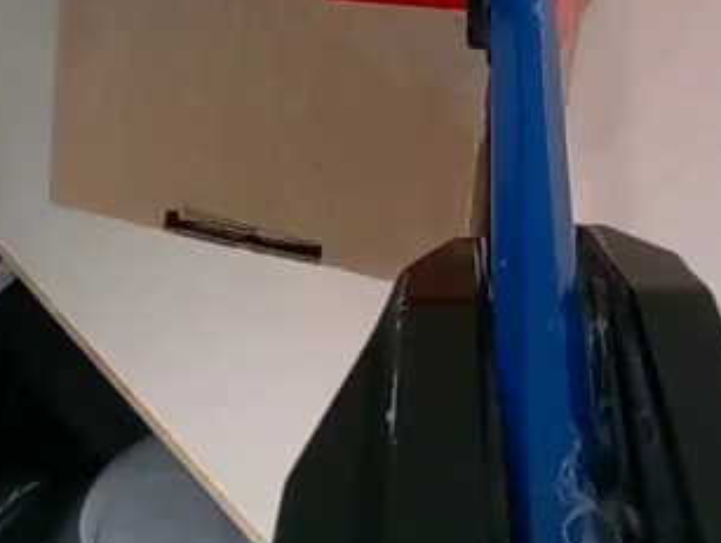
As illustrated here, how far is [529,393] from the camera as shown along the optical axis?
0.222ft

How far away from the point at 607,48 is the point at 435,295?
0.491 ft

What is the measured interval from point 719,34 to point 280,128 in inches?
4.14

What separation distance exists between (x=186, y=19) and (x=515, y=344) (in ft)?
0.36

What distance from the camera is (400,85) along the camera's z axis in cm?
14.4

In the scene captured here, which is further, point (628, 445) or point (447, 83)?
point (447, 83)

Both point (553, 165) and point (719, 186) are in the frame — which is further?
point (719, 186)

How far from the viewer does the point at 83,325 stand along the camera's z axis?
28.4cm

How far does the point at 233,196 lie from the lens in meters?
0.16

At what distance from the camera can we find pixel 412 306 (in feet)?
0.24

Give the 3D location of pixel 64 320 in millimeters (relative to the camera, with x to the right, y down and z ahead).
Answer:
(-85, 13, 286)

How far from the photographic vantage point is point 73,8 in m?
0.17

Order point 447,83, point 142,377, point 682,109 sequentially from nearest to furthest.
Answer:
point 447,83
point 682,109
point 142,377

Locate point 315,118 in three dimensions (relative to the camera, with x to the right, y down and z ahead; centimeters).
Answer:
(-0.7, -2.5, 15.3)

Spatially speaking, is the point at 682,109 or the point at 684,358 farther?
the point at 682,109

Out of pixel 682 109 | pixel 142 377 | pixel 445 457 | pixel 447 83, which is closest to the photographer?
pixel 445 457

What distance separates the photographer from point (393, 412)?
0.07 meters

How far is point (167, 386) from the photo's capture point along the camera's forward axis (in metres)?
0.28

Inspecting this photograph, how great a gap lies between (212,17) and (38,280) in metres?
0.15

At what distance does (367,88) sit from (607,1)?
0.282 ft

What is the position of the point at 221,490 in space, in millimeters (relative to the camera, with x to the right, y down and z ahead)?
(-38, 60, 274)

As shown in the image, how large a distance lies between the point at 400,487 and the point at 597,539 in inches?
0.54

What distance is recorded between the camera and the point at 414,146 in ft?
0.48
